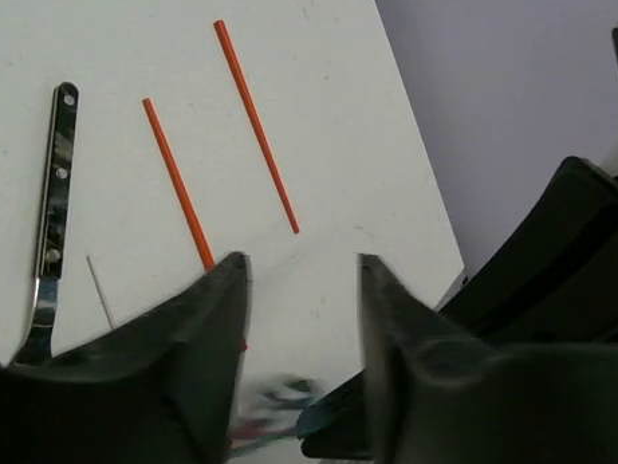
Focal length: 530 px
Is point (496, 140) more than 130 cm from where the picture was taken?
No
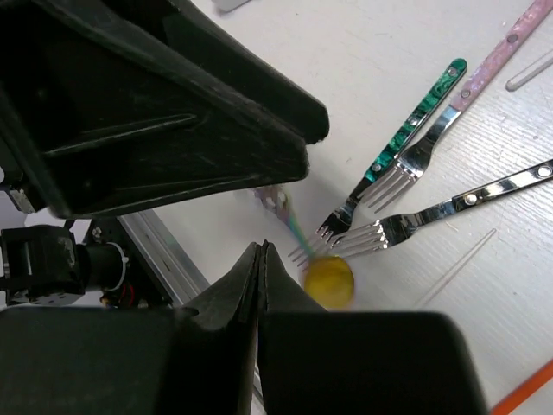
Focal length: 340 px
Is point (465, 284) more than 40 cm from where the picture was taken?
No
